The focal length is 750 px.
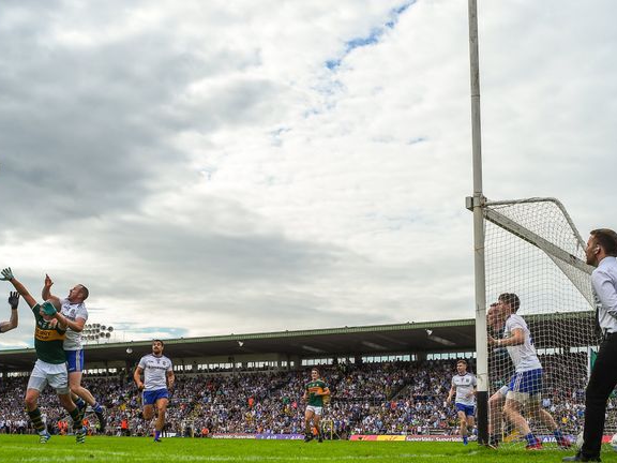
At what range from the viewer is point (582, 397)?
42.1ft

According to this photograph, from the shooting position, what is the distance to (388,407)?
45.9 m

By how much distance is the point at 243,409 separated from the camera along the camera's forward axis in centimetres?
5065

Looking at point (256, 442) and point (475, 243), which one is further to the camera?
point (256, 442)

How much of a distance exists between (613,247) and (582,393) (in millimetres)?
5871

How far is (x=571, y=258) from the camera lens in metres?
12.3

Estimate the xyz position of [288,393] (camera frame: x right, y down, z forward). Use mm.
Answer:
(-1377, 11223, 51735)

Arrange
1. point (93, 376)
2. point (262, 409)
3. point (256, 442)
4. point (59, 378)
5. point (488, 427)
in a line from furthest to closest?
point (93, 376)
point (262, 409)
point (256, 442)
point (59, 378)
point (488, 427)

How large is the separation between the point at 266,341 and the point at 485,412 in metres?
42.6

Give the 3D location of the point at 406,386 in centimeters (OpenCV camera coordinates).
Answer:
(644, 1019, 4957)

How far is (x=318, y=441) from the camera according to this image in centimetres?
2068

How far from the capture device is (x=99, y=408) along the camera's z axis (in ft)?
48.5

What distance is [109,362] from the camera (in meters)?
66.3

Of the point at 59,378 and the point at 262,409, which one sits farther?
the point at 262,409

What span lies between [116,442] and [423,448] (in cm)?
655

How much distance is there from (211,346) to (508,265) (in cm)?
4551

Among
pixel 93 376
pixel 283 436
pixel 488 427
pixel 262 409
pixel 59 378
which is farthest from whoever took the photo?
pixel 93 376

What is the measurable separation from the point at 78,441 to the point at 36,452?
4.55 meters

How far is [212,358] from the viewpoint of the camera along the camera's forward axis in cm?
6146

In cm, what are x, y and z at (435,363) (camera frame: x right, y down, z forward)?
(870, 909, 5178)

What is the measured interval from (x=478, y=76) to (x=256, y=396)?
43749 mm

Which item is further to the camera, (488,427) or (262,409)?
(262,409)

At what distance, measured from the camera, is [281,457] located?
991 centimetres
